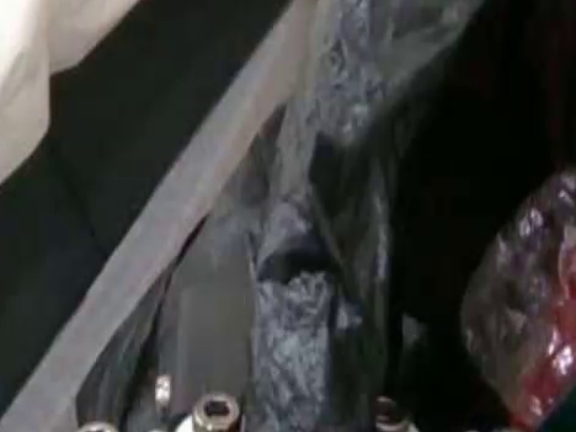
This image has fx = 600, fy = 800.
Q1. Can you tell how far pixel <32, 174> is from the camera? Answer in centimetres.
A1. roughly 39.3 cm

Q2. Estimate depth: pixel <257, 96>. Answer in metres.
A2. roughly 0.589 m

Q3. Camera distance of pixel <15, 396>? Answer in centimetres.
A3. roughly 39.2 cm

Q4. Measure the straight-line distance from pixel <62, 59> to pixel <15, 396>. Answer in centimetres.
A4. roughly 17.7 cm

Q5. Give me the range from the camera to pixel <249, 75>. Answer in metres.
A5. roughly 0.591 m

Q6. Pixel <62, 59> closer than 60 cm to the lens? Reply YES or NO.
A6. YES

